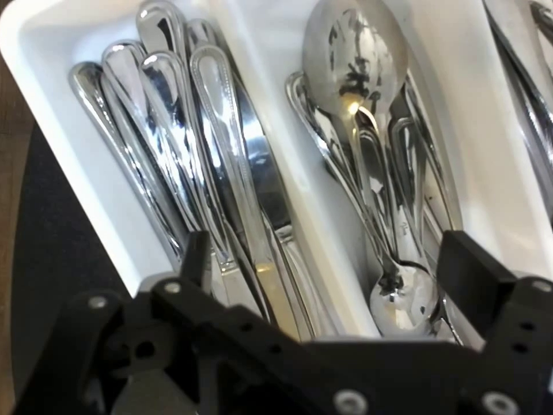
* **farther from lens, the knives seen at 230,135 or the divider seen at 279,134:** The knives.
* **distance camera to the surface at 122,242:** 0.196 m.
* **measured depth of the spare spoons seen at 356,63:** 0.211 m.
* **estimated depth of the surface at 472,364:** 0.081 m.
* **further back: the surface at 85,395 or the surface at 87,102:** The surface at 87,102.
* **the surface at 243,67 depth:** 0.205 m.
* **the surface at 203,38 distance to camera:** 0.209 m.
